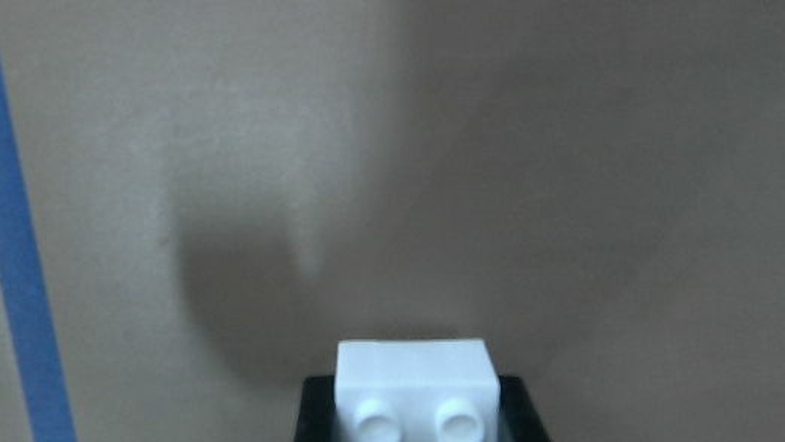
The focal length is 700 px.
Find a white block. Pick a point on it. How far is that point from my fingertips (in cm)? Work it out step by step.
Where the fingertips would meet: pixel (419, 412), depth ≈ 16.0 cm
White block: pixel (416, 403), depth ≈ 13.9 cm
Ahead = object depth - fingertip depth = 13.9 - 16.0 = -2.1 cm
Right of the fingertips ≈ -0.2 cm
Down from the fingertips ≈ -0.9 cm
Straight-line distance = √(ahead² + right² + down²) = √((-2.1)² + (-0.2)² + (-0.9)²) = 2.3 cm
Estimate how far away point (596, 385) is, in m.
0.16
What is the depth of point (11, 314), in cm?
16.0
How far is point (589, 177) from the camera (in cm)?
15.4
